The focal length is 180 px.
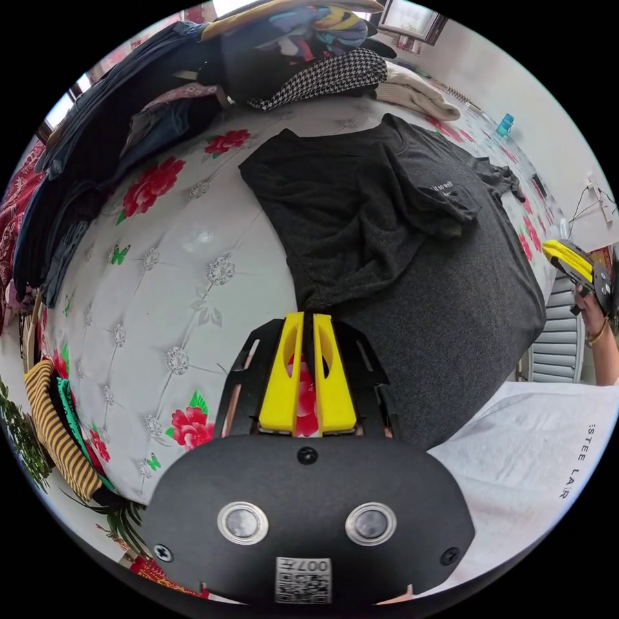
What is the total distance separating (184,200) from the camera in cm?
27.9

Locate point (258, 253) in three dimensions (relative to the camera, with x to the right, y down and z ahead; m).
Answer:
(-0.086, -0.097, 0.274)

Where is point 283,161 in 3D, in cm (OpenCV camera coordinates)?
(-5.5, -29.4, 27.4)

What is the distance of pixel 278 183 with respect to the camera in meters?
0.276

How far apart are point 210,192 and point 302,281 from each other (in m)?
0.274

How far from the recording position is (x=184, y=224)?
0.274 meters

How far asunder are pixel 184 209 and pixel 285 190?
0.694 ft

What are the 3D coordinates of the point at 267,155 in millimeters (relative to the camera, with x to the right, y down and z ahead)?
(-86, -309, 267)

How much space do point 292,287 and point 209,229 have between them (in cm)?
19.0

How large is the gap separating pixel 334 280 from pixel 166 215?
37.6 cm

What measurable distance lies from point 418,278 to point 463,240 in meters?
0.165

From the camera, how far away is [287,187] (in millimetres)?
273

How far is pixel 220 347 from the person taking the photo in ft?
0.850

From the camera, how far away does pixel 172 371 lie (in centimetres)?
25.1

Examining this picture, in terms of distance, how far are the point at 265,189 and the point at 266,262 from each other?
5.56 inches

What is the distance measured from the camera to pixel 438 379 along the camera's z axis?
0.857 ft

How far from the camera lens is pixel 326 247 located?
0.268 metres

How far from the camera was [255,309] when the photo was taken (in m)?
0.267
